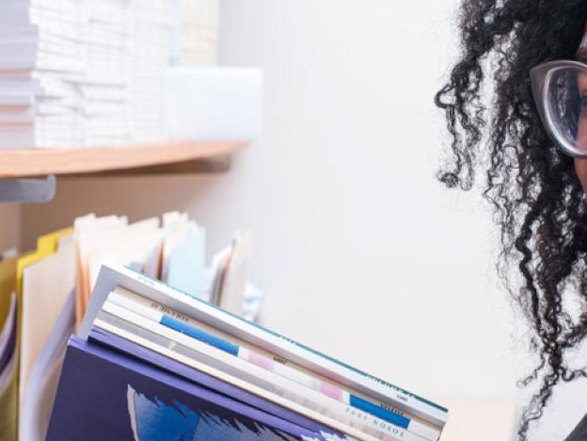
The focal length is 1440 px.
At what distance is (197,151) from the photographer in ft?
7.88

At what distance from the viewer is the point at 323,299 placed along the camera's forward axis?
2825 mm

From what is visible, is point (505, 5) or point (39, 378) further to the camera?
point (39, 378)

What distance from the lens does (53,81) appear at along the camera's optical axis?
182 centimetres

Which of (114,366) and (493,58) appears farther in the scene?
(493,58)

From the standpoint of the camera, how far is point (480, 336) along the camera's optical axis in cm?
277

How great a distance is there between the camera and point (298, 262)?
2.82 m

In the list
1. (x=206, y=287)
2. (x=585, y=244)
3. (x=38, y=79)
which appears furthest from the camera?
(x=206, y=287)

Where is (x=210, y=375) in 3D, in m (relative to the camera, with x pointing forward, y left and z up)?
(1.20, 0.07, -0.13)

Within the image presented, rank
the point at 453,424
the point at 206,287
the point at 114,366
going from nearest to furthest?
the point at 114,366, the point at 206,287, the point at 453,424

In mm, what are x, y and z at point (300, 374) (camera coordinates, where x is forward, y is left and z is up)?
(1230, -6, -131)

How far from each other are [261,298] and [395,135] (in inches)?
16.3

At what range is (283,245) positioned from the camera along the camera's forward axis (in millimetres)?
2825

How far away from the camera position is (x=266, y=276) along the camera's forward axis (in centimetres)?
284

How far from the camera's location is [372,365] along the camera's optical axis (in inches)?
111

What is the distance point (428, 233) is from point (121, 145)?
83 cm

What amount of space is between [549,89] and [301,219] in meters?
1.64

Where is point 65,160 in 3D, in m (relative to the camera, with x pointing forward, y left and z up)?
(1.83, 0.29, 0.08)

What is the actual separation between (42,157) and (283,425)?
2.23 feet

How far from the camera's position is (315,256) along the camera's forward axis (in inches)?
111

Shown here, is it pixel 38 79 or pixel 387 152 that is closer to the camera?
pixel 38 79

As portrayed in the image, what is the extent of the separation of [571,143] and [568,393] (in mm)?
1623

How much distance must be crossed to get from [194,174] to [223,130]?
1.16 ft
